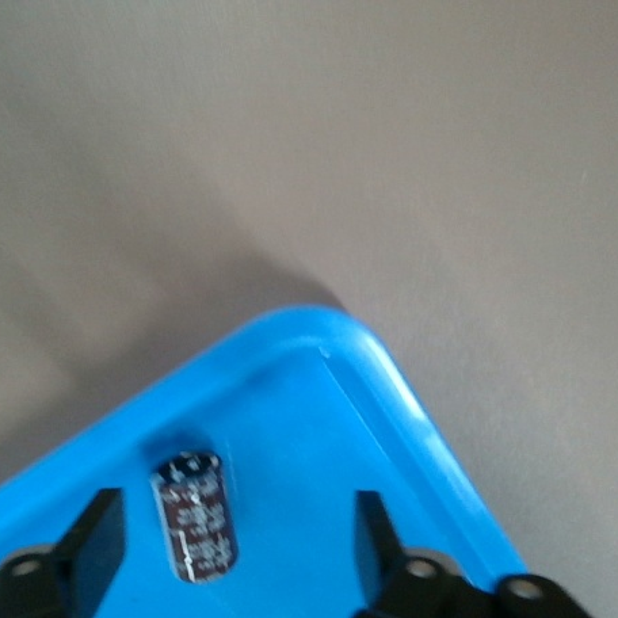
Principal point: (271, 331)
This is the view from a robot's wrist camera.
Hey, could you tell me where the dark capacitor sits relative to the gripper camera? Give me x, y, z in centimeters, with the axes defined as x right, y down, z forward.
-3.0, 7.5, 20.7
